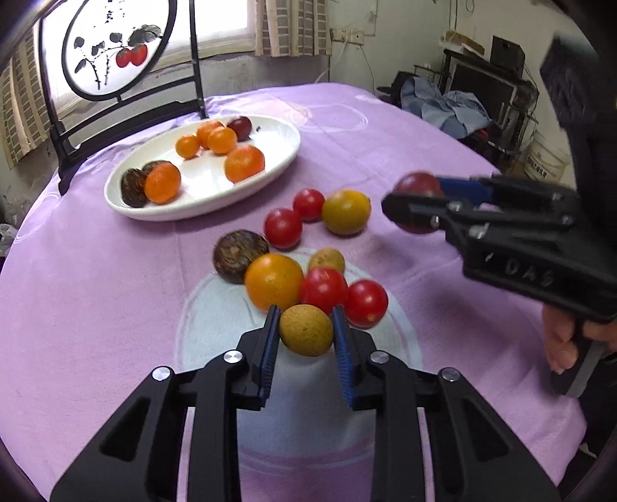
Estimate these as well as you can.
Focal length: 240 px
- depth of the surface at (353, 105)
Give it in cm.
- Roughly 42.7 cm from the viewpoint.
- Quick one: the surface at (193, 326) or the surface at (354, 157), which is farther out from the camera?
- The surface at (354, 157).
- Is the surface at (416, 114) or the surface at (504, 197) the nearer one?
- The surface at (504, 197) is nearer the lens.
- How far away does the surface at (380, 348) sit from the point where this was shot (cm)?
- 13.8 cm, roughly.
- How far into the scene is the surface at (494, 191), counting from the camera (cm)?
- Depth: 11.4 cm.
